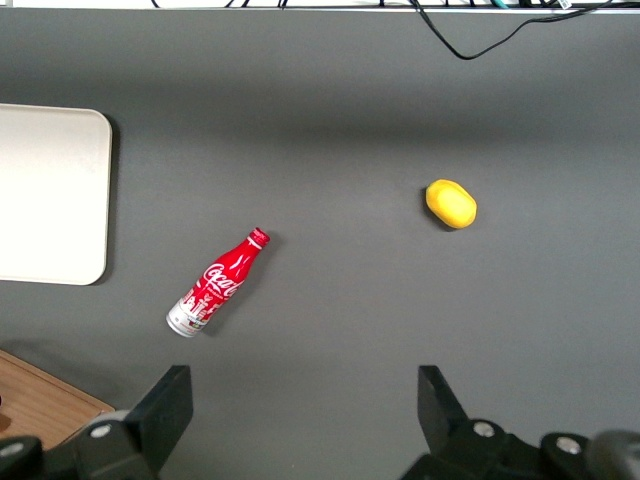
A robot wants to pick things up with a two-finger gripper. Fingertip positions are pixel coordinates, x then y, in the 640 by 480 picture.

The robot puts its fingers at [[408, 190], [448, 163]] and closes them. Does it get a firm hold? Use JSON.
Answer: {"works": false, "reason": "misses"}

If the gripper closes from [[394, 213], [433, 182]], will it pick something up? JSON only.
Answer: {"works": false, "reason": "finger_hits_object"}

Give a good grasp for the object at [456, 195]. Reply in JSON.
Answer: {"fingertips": [[430, 220], [466, 187]]}

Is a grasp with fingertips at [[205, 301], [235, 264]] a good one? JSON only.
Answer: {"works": false, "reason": "too_narrow"}

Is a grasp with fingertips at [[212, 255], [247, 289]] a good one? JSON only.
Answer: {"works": true}

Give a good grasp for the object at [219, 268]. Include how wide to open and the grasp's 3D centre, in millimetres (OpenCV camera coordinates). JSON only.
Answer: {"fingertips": [[202, 266], [237, 299]], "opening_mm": 69, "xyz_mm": [-150, 61, 553]}

